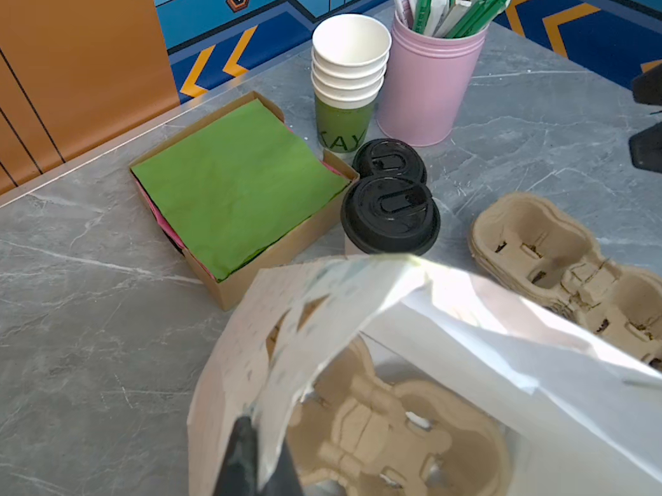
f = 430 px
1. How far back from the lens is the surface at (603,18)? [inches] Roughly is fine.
Estimated at 29 in.
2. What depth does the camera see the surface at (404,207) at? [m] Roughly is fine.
About 0.40 m.
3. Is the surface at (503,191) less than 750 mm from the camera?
Yes.
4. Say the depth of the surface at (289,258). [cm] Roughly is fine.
Approximately 50 cm.
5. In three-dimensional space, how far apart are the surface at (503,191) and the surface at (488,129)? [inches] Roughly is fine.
Roughly 4 in.
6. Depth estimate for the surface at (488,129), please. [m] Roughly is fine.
Close to 0.64 m.
